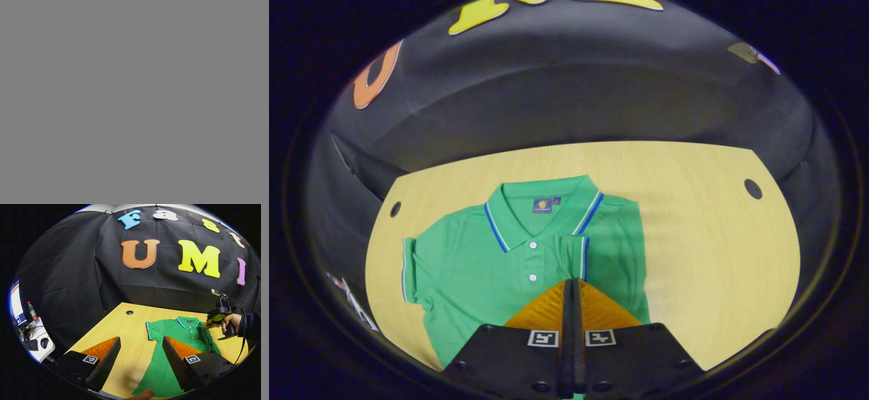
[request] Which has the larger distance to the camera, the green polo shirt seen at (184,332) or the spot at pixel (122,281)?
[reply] The spot at pixel (122,281) is the more distant one.
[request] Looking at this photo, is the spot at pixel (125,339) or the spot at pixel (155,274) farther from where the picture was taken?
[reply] The more distant is the spot at pixel (155,274).
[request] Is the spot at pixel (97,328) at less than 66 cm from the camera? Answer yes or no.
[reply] yes
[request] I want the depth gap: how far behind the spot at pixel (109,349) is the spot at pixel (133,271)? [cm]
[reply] About 52.4 cm further away.
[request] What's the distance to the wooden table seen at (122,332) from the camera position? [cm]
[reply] Close to 43.6 cm.
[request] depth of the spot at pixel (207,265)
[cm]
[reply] About 37.1 cm.
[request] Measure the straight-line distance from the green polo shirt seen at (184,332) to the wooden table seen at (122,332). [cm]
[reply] Best guess: 34.3 cm.
